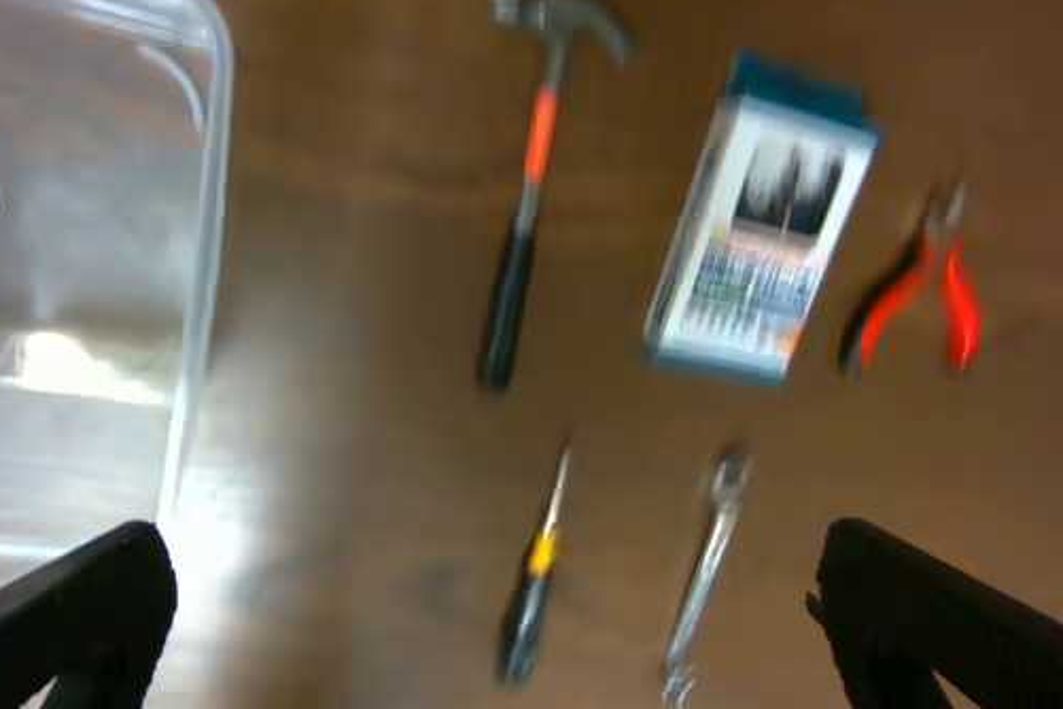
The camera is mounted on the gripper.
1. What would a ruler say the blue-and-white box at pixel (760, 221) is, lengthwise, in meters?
0.152 meters.
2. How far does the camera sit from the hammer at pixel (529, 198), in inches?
12.4 inches.
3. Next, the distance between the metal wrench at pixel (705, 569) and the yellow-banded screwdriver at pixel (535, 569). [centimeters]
10.7 centimeters.
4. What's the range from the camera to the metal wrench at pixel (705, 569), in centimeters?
40.2 centimeters.
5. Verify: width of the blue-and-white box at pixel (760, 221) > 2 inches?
Yes.
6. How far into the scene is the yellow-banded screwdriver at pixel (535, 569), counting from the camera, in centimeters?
37.1 centimeters.
